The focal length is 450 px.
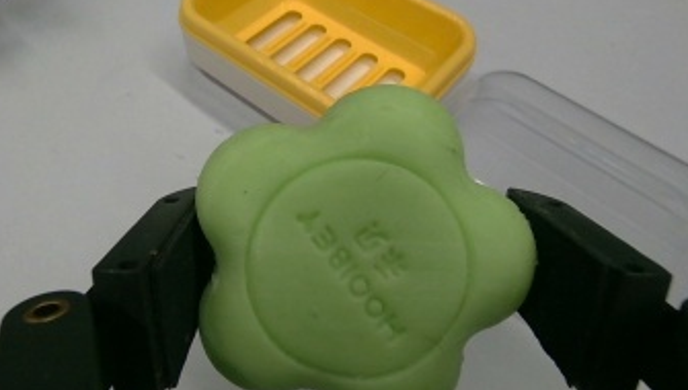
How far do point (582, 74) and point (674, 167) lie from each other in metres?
0.07

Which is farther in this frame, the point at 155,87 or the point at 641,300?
the point at 155,87

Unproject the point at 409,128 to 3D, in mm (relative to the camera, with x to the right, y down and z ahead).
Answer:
(10, -11, 72)

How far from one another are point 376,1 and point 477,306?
204 millimetres

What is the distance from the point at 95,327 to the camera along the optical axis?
0.199 ft

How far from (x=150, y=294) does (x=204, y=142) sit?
0.515 ft

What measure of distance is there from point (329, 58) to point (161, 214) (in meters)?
0.18

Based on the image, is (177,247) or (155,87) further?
(155,87)

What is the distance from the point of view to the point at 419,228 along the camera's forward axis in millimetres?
71

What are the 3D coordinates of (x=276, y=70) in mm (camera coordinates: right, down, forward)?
(-29, -53, 192)

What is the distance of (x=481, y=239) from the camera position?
73 mm

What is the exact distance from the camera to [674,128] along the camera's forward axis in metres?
0.25

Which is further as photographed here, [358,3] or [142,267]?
[358,3]

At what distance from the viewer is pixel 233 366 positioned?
0.07 metres

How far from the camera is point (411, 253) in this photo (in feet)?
0.23

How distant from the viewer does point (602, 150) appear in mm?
232

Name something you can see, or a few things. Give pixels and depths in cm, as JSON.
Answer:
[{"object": "green soap", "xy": [364, 269], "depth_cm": 7.1}]

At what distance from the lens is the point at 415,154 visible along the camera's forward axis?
0.234 ft
